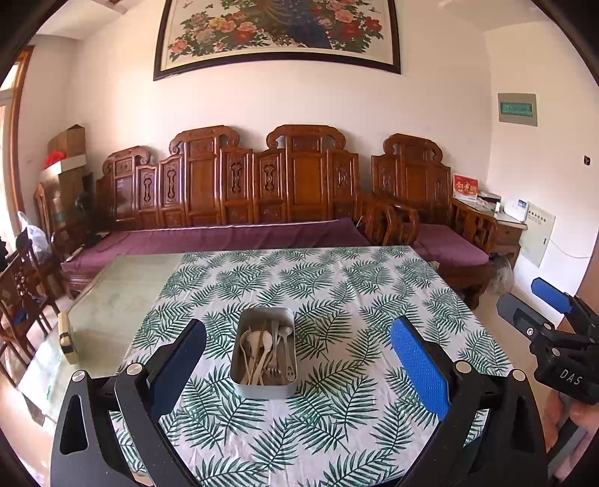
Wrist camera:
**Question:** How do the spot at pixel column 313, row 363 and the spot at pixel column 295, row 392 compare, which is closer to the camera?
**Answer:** spot at pixel column 295, row 392

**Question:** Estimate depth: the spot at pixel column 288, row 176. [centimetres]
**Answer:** 143

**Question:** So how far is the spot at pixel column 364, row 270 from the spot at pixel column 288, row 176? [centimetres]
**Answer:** 91

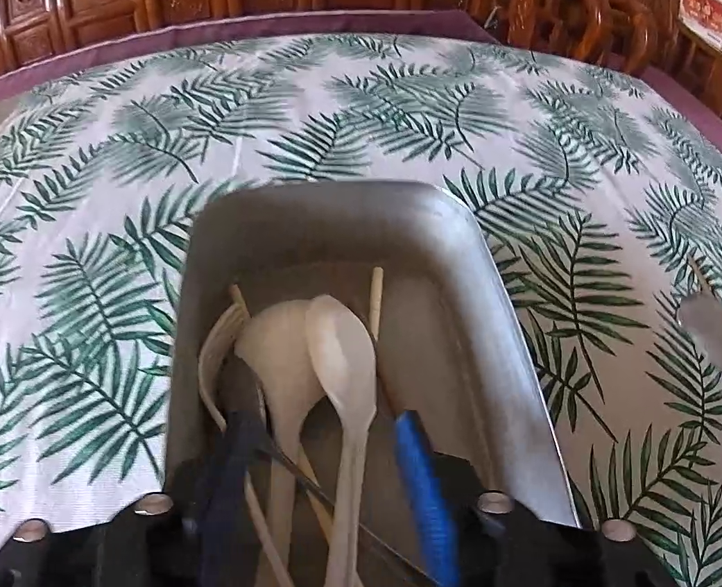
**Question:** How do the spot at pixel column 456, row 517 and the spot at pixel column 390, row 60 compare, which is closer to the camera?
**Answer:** spot at pixel column 456, row 517

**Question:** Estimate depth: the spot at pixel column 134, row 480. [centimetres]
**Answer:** 15

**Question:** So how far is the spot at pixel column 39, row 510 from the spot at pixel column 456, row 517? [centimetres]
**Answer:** 18

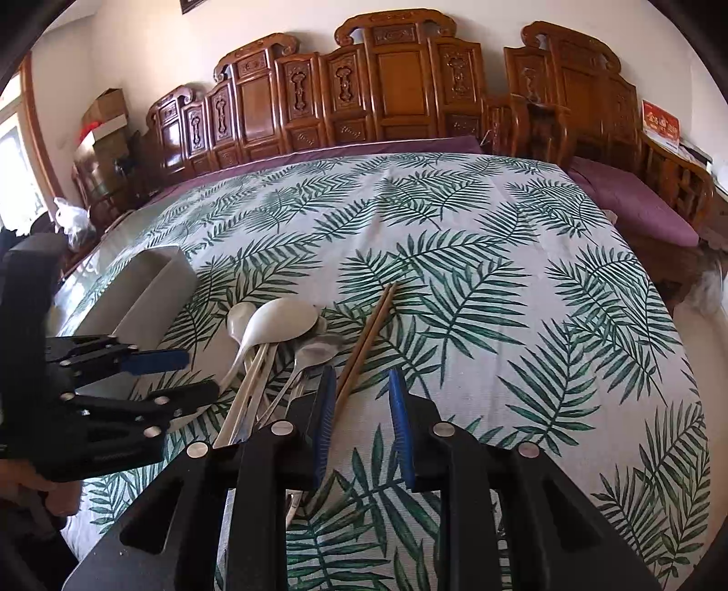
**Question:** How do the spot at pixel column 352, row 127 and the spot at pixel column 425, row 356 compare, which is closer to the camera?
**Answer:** spot at pixel column 425, row 356

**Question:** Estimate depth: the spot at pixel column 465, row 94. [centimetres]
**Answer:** 83

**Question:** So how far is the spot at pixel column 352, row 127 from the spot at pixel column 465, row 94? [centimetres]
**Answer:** 50

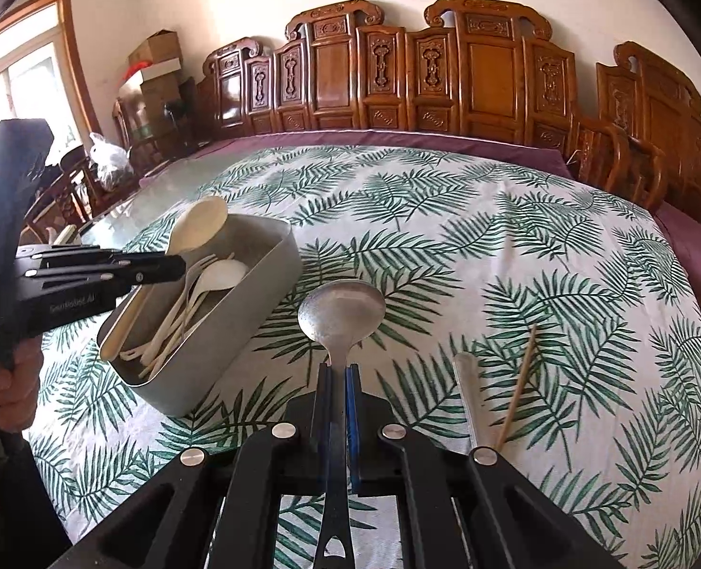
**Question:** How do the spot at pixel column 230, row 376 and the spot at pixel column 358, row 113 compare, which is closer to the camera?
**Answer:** spot at pixel column 230, row 376

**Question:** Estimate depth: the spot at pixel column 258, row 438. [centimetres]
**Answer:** 7

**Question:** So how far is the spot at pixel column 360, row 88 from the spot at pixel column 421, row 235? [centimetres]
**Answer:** 111

